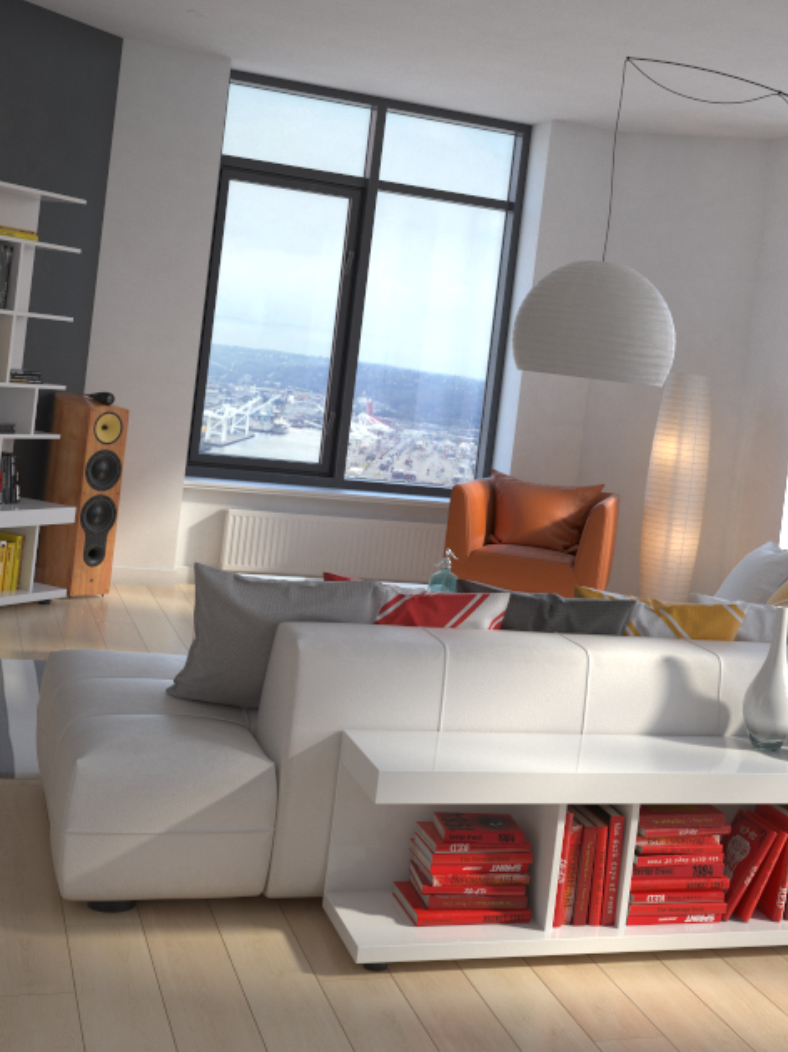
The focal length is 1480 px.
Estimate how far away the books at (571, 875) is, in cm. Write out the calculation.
Edges: (575, 817), (563, 924)
Actual span ≈ 28.1 cm
Span in pixels = √((575 − 563)² + (924 − 817)²) = 108 px
Distance from the camera = focal length × actual span ÷ span in pixels = 1480 × 28.1 ÷ 108 = 385.1 cm
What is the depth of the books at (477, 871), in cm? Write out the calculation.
Edges: (410, 858), (531, 865)
Actual span ≈ 31.2 cm
Span in pixels = √((531 − 410)² + (865 − 858)²) = 121 px
Distance from the camera = focal length × actual span ÷ span in pixels = 1480 × 31.2 ÷ 121 = 381.6 cm
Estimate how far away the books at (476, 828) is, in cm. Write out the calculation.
Edges: (435, 828), (523, 832)
Actual span ≈ 22.7 cm
Span in pixels = √((523 − 435)² + (832 − 828)²) = 88 px
Distance from the camera = focal length × actual span ÷ span in pixels = 1480 × 22.7 ÷ 88 = 381.8 cm
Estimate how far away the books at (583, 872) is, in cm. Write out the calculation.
Edges: (584, 807), (585, 924)
Actual span ≈ 30.4 cm
Span in pixels = √((585 − 584)² + (924 − 807)²) = 117 px
Distance from the camera = focal length × actual span ÷ span in pixels = 1480 × 30.4 ÷ 117 = 384.5 cm
